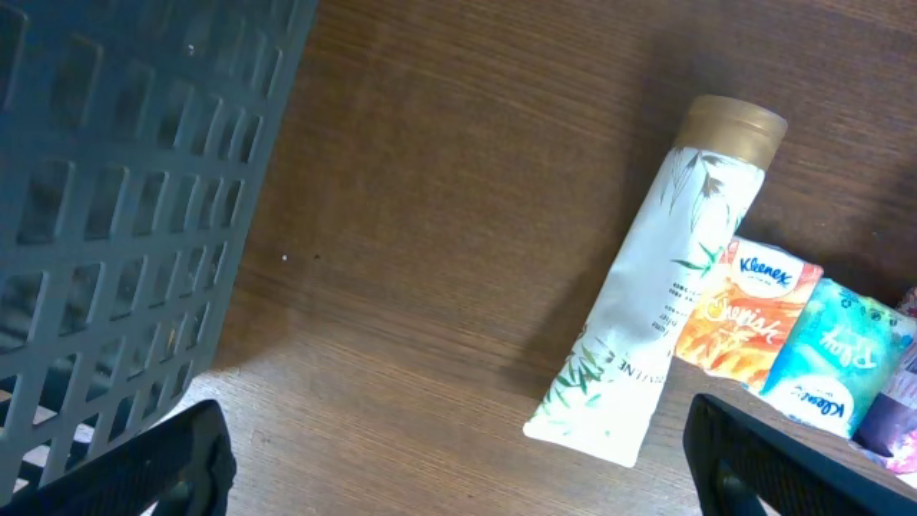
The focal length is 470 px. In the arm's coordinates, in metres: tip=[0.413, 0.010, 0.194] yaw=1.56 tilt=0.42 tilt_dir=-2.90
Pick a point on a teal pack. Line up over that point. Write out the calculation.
Teal pack: at (851, 336)
Where the gripper would land: (492, 296)
Gap right in the image ≈ 0.191 m
Gap up in the image ≈ -0.012 m
Image right, in the arm's axes = (cos(yaw), sin(yaw)) = (cos(1.56), sin(1.56)) = (0.011, 1.000)
Image up, in the arm's axes = (-sin(yaw), cos(yaw)) = (-1.000, 0.011)
Move = gap right × image right + gap up × image up = 0.191 × (0.011, 1.000) + (-0.012) × (-1.000, 0.011) = (0.014, 0.191) m
Target = tip + move = (0.413, 0.010) + (0.014, 0.191) = (0.427, 0.201) m
Length of the move = √(0.014² + 0.191²) = 0.192 m
Already lined up (within 0.02 m)? 0.192 ≥ 0.02, so no
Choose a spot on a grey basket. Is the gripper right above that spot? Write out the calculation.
Grey basket: at (148, 83)
Where the gripper would land: (492, 296)
Gap right in the image ≈ -0.119 m
Gap up in the image ≈ 0.091 m
Image right, in the arm's axes = (cos(yaw), sin(yaw)) = (cos(1.56), sin(1.56)) = (0.011, 1.000)
Image up, in the arm's axes = (-sin(yaw), cos(yaw)) = (-1.000, 0.011)
Move = gap right × image right + gap up × image up = -0.119 × (0.011, 1.000) + 0.091 × (-1.000, 0.011) = (-0.092, -0.118) m
Target = tip + move = (0.413, 0.010) + (-0.092, -0.118) = (0.321, -0.108) m
Length of the move = √((-0.092)² + (-0.118)²) = 0.150 m
Lined up (within 0.02 m)? 0.150 ≥ 0.02, so no
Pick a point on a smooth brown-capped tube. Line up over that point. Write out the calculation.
Smooth brown-capped tube: at (731, 128)
Where the gripper would land: (492, 296)
Gap right in the image ≈ 0.119 m
Gap up in the image ≈ 0.093 m
Image right, in the arm's axes = (cos(yaw), sin(yaw)) = (cos(1.56), sin(1.56)) = (0.011, 1.000)
Image up, in the arm's axes = (-sin(yaw), cos(yaw)) = (-1.000, 0.011)
Move = gap right × image right + gap up × image up = 0.119 × (0.011, 1.000) + 0.093 × (-1.000, 0.011) = (-0.092, 0.120) m
Target = tip + move = (0.413, 0.010) + (-0.092, 0.120) = (0.321, 0.130) m
Length of the move = √((-0.092)² + 0.120²) = 0.151 m
Already lined up (within 0.02 m)? 0.151 ≥ 0.02, so no
